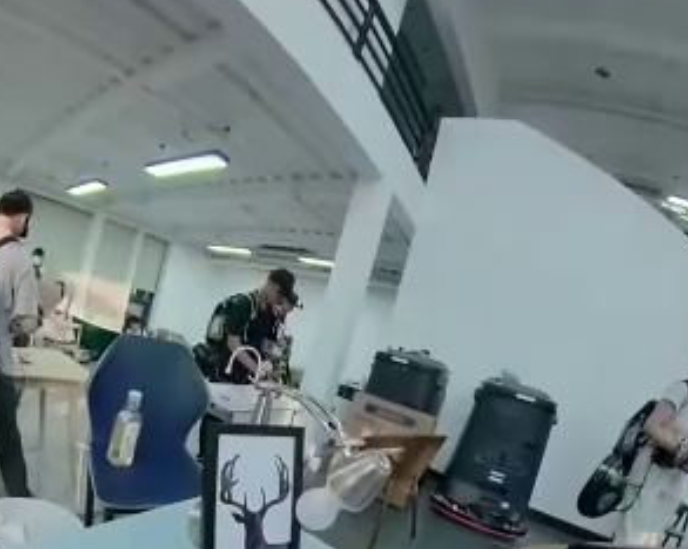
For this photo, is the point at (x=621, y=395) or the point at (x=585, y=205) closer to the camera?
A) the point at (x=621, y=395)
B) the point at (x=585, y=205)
A

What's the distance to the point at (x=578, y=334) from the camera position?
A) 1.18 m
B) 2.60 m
B

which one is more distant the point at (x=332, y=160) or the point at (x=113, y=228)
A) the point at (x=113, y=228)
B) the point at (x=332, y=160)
A

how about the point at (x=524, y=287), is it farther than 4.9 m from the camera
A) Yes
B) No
B

